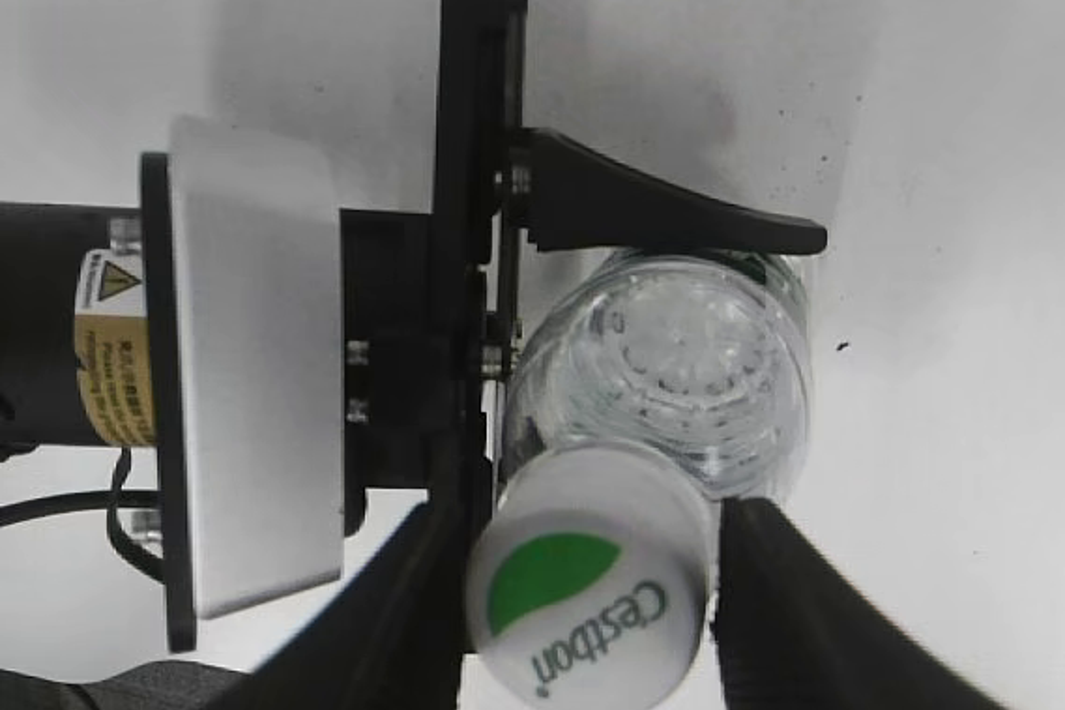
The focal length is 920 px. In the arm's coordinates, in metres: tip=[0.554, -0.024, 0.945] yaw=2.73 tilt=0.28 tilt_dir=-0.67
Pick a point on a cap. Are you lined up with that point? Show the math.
Cap: at (590, 607)
Where the gripper would land: (594, 568)
Error right in the picture ~ 0.001 m
Error up in the picture ~ -0.001 m
Picture right, in the arm's axes = (cos(yaw), sin(yaw)) = (cos(2.73), sin(2.73)) = (-0.916, 0.400)
Picture up, in the arm's axes = (-sin(yaw), cos(yaw)) = (-0.400, -0.916)
Move = error right * picture right + error up * picture up = 0.001 * (-0.916, 0.400) + (-0.001) * (-0.400, -0.916) = (-0.001, 0.001) m
New position = tip + move = (0.554, -0.024) + (-0.001, 0.001) = (0.553, -0.023) m
Length of the move = sqrt((-0.001)**2 + 0.001**2) = 0.001 m
Lined up (within 0.02 m)? 0.001 < 0.02, so yes
